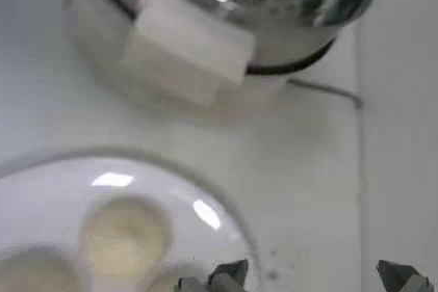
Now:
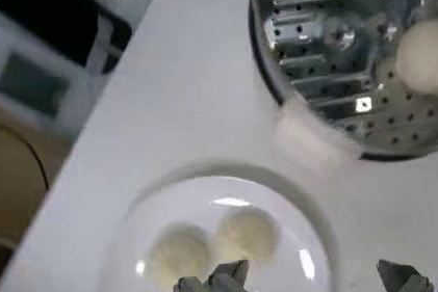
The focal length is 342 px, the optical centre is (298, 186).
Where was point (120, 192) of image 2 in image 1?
out of view
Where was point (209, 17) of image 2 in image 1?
out of view
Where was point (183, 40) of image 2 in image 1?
out of view
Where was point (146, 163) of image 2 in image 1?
out of view
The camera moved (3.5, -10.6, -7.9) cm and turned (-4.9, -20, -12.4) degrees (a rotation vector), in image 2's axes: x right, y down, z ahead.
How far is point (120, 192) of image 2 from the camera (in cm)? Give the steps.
In image 1: out of view, so can't triangulate
Depth by eye ≈ 46.6 cm
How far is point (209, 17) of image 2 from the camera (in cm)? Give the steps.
In image 1: out of view, so can't triangulate
Depth by eye ≈ 49.4 cm
